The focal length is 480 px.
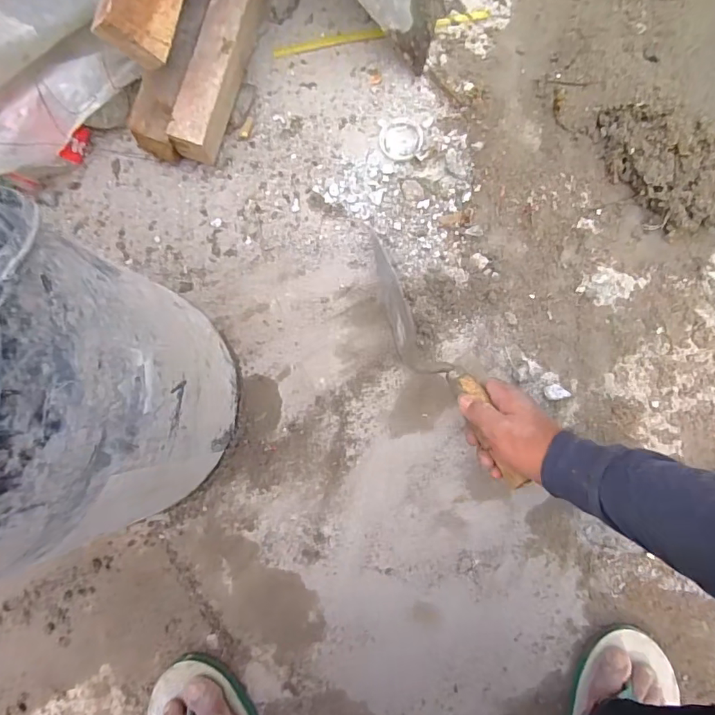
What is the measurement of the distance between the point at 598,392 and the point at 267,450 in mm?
382

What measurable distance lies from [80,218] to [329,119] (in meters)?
0.314

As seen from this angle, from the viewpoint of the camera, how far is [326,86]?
59.5 centimetres

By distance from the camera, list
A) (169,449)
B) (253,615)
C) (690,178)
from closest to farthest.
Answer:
1. (169,449)
2. (690,178)
3. (253,615)

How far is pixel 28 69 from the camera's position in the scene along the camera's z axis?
56.2 cm

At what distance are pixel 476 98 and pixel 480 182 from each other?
9.9 centimetres

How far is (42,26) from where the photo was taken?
534 millimetres

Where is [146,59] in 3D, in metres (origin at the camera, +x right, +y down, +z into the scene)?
(-0.189, -0.276, 0.500)

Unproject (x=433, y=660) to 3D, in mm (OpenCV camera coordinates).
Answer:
(87, 341, 514)

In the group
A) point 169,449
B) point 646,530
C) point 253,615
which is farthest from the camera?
point 253,615

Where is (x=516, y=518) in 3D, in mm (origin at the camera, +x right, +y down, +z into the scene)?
(180, 181, 505)

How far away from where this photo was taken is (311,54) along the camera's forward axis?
605 mm

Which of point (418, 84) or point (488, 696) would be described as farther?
point (418, 84)

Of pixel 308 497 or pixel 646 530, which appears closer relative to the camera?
pixel 646 530

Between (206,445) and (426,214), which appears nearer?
(206,445)

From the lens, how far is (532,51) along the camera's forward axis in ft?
1.838

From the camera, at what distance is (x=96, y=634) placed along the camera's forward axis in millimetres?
586

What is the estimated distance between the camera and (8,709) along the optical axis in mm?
590

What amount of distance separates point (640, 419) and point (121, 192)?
655 mm

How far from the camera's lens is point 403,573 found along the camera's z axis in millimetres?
526

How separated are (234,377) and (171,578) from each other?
244 millimetres

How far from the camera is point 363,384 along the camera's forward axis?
21.86 inches

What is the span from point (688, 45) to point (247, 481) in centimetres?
71.4
